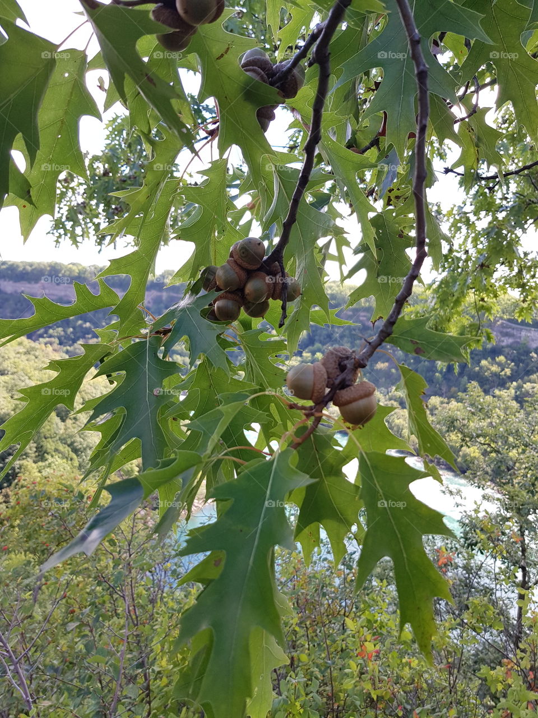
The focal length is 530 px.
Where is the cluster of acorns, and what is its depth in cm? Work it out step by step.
Location: (246, 282)
Edges: (207, 291), (286, 274)
Apparent size = sqrt((286 - 207)^2 + (291 - 274)^2) = 81 px
Actual size: about 5.8 cm
Distance from the camera = focal length * actual size / apparent size = 530 * 5.8 / 81 = 38.0 cm
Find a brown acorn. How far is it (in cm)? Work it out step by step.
Location: (307, 381)
Edges: (287, 376), (324, 387)
Apparent size = sqrt((324 - 287)^2 + (387 - 376)^2) = 39 px
Actual size: about 2.1 cm
Distance from the camera = focal length * actual size / apparent size = 530 * 2.1 / 39 = 28.5 cm
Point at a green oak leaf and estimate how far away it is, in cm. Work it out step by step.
Location: (401, 540)
Edges: (379, 454), (430, 656)
Apparent size = sqrt((430 - 379)^2 + (656 - 454)^2) = 208 px
Actual size: about 10.7 cm
Distance from the camera = focal length * actual size / apparent size = 530 * 10.7 / 208 = 27.3 cm
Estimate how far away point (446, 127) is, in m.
0.42
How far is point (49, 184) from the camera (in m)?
0.40
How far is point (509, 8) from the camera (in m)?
0.37
